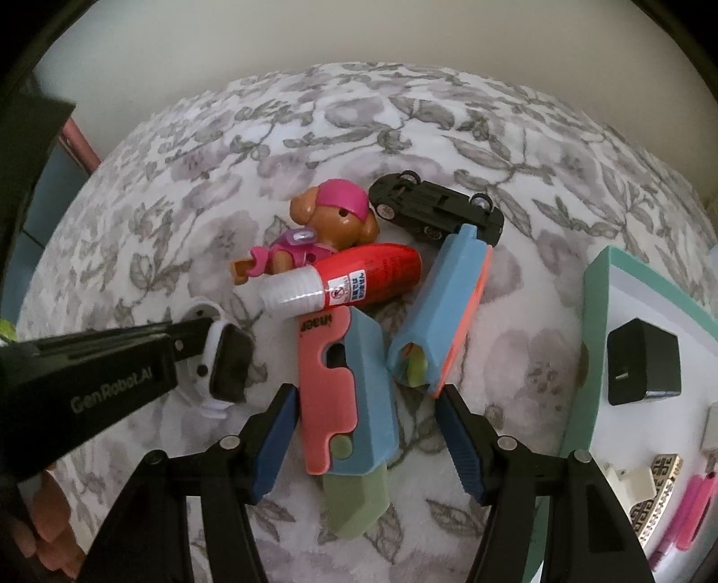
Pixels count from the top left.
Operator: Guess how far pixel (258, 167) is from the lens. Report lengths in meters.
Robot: 0.201
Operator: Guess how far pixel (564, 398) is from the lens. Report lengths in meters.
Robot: 0.111
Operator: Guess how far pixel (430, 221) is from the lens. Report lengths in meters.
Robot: 0.128
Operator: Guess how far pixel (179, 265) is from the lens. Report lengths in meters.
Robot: 0.173
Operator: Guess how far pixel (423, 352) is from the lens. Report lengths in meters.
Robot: 0.098
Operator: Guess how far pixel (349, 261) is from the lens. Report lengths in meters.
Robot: 0.115
